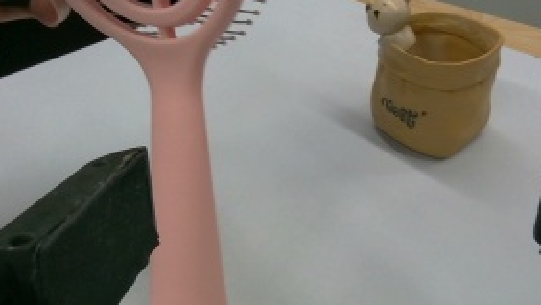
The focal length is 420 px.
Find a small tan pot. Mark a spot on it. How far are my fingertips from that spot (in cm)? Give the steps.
Where the fingertips would meet: at (340, 168), depth ≈ 11.2 cm
Small tan pot: at (434, 79), depth ≈ 25.1 cm
Ahead = object depth - fingertip depth = 25.1 - 11.2 = 13.9 cm
Right of the fingertips ≈ 6.8 cm
Down from the fingertips ≈ -4.3 cm
Distance = √(ahead² + right² + down²) = √(13.9² + 6.8² + (-4.3)²) = 16.1 cm
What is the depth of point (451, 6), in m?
0.522
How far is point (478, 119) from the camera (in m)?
0.280
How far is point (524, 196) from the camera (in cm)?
25.9
